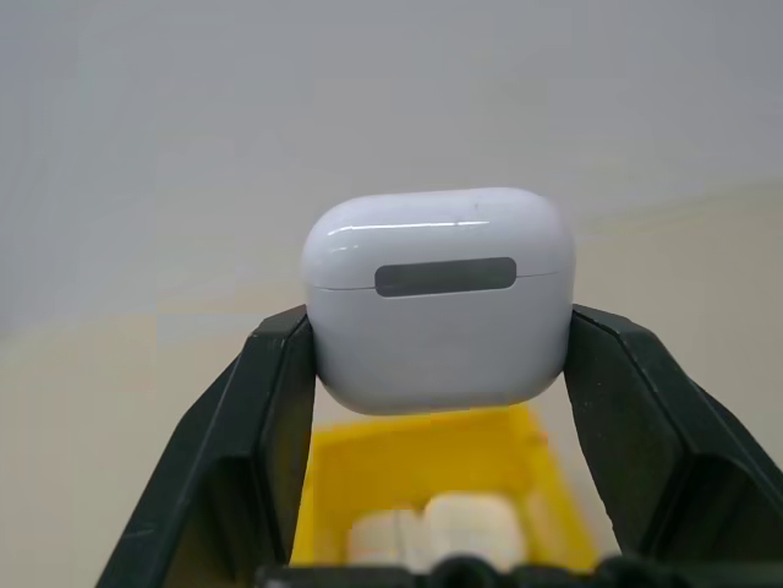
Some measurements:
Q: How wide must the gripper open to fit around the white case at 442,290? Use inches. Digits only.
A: 1.9
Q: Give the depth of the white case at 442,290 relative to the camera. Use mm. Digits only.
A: 84
